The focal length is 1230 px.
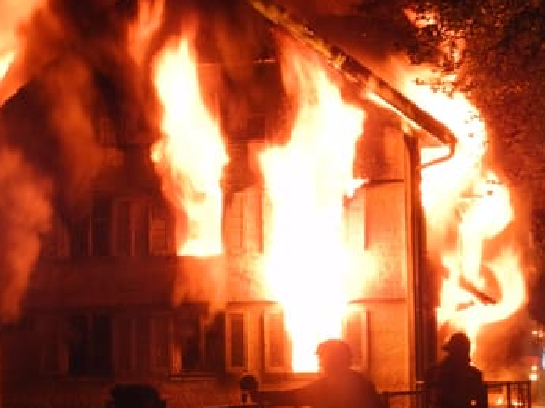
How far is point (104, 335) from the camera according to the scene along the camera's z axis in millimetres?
23536

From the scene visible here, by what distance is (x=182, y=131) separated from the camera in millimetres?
23362

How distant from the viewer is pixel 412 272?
22.4 metres

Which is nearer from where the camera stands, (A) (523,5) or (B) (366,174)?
(A) (523,5)

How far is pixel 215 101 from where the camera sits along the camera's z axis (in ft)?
76.7

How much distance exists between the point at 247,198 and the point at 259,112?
1.67 metres

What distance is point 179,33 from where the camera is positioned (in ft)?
77.8

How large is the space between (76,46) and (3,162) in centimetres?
270

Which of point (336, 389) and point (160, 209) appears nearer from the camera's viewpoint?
point (336, 389)

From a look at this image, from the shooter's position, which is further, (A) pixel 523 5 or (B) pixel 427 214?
(B) pixel 427 214

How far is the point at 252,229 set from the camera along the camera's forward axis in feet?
75.6

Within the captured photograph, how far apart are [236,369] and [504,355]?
51.3 feet

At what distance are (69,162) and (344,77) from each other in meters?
5.56

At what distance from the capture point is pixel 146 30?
2372cm

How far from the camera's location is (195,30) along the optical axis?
77.6ft

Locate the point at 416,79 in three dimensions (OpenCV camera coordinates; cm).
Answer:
(304, -264, 2625)

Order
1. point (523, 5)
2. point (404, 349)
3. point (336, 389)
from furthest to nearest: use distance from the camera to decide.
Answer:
point (404, 349) > point (523, 5) > point (336, 389)

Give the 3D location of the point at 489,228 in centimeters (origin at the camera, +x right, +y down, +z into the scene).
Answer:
(530, 60, 3055)

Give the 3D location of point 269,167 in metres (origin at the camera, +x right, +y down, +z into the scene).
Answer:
(-0.06, -0.69, 23.06)

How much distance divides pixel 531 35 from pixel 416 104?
19.7 ft

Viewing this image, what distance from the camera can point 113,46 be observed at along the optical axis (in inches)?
937

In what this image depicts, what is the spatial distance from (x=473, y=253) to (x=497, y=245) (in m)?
3.21

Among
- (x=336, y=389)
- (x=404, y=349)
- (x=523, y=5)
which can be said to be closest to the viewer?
(x=336, y=389)
